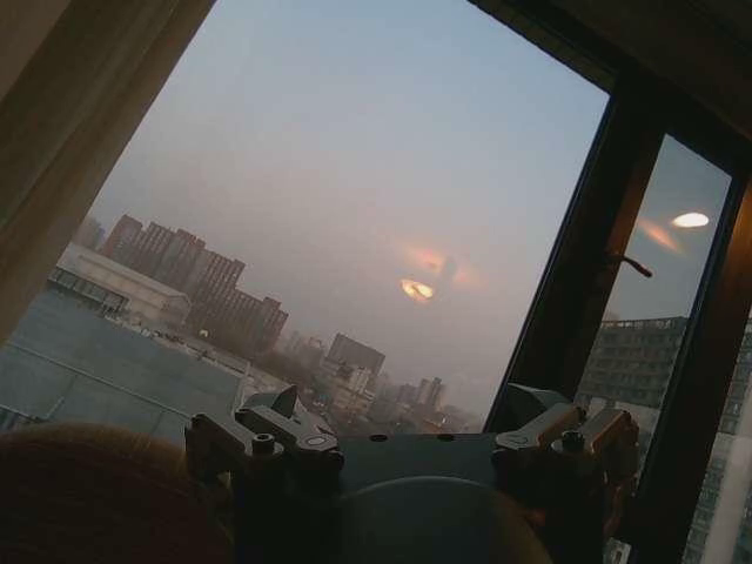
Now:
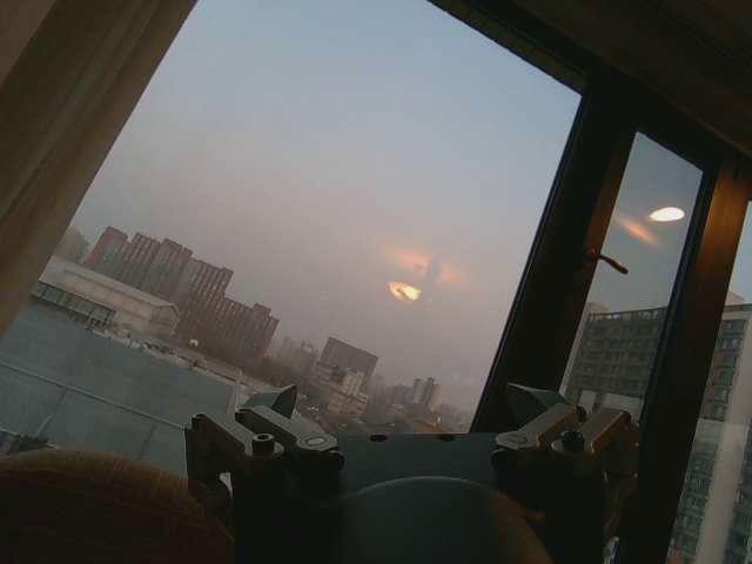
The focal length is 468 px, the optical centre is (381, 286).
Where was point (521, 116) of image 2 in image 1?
[544, 115]
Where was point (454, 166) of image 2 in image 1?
[472, 164]
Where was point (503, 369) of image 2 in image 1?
[514, 373]
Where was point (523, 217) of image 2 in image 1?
[542, 219]
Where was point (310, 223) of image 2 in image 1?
[325, 218]
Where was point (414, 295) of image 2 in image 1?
[427, 293]
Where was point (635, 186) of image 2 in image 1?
[659, 190]
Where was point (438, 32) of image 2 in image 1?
[463, 26]
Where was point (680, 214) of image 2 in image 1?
[705, 220]
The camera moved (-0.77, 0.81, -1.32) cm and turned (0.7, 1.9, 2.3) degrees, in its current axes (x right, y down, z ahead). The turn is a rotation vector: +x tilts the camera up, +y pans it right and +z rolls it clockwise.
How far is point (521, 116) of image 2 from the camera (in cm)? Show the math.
In image 1: (544, 115)
Lens distortion: small
With the camera's turn undone = (544, 115) rotated by (-0.7, -1.9, -2.3) degrees = (519, 117)
Shift in x = 519 − 521 = -2 px, too small to triangulate
Depth ≈ 142.9 cm
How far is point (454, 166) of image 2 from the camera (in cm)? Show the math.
In image 1: (472, 164)
Lens distortion: small
With the camera's turn undone = (472, 164) rotated by (-0.7, -1.9, -2.3) degrees = (451, 168)
Shift in x = 451 − 454 = -3 px, too small to triangulate
Depth ≈ 134.7 cm
